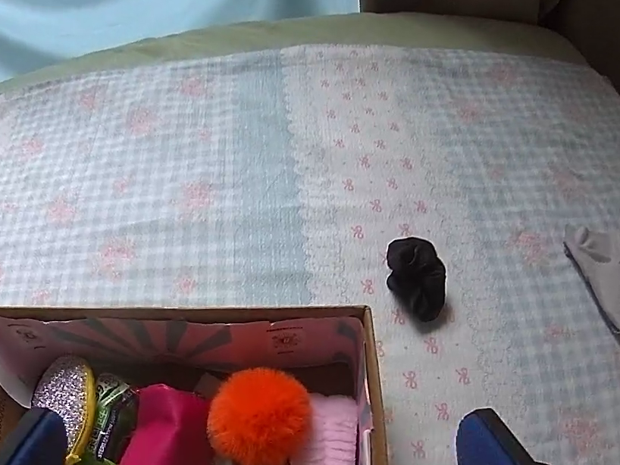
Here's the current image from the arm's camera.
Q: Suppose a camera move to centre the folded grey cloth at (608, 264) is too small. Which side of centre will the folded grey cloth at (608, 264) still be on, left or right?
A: right
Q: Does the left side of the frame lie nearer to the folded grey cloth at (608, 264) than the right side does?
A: no
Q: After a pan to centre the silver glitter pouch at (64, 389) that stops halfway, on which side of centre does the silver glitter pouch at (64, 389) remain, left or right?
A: left
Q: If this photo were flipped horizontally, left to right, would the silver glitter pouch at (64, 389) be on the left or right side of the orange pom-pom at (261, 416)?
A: right
